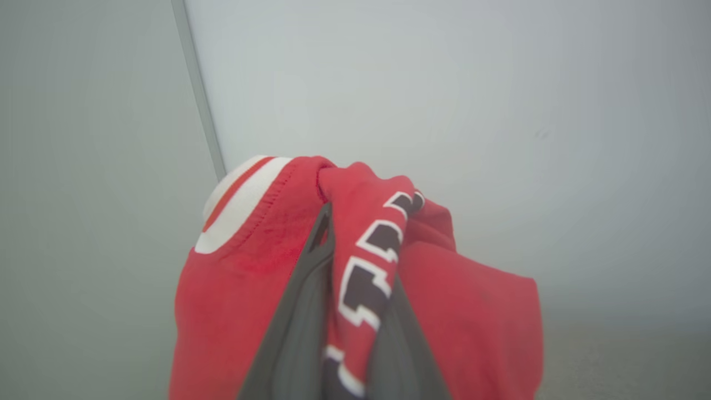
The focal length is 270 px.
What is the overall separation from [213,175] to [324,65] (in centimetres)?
36.1

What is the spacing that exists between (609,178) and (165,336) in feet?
2.876

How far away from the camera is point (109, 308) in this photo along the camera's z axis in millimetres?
456

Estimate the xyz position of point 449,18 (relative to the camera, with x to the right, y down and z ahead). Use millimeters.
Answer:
(160, -284, 442)

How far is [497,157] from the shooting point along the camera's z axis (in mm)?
491

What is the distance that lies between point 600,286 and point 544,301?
10.5 centimetres

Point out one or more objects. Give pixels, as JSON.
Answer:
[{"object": "garment", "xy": [233, 289]}]

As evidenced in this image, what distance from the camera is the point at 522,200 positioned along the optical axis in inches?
19.79

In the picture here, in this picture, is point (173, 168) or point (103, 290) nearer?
point (103, 290)

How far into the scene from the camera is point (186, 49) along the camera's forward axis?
567mm

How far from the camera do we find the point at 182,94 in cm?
56.2

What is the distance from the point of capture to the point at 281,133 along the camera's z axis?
616 mm

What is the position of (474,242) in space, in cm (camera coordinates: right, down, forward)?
(25.3, 10.8, 56.0)

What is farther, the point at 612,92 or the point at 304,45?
the point at 304,45

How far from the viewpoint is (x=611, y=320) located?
1.715ft

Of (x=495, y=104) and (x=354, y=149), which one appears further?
(x=354, y=149)

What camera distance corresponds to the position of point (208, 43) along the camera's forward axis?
59.8 cm

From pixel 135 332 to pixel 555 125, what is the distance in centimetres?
82.9
